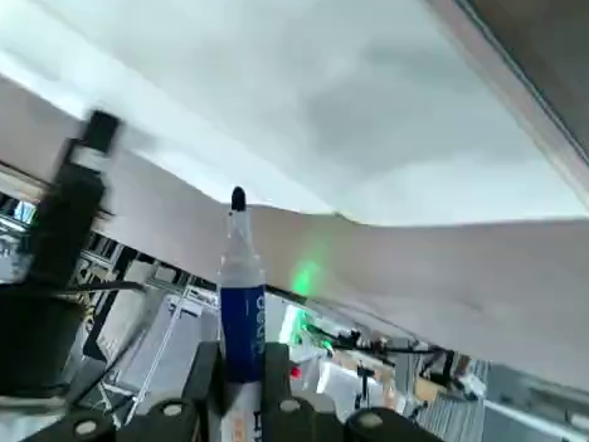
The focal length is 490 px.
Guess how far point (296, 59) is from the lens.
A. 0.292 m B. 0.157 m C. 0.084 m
B
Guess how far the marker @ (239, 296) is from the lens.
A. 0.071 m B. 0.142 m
B
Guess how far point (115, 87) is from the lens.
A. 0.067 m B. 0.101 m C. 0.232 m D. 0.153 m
C
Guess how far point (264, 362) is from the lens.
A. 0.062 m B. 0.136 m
B
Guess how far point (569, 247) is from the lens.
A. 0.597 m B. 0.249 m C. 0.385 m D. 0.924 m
B
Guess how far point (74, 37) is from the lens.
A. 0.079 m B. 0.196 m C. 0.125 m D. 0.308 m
B
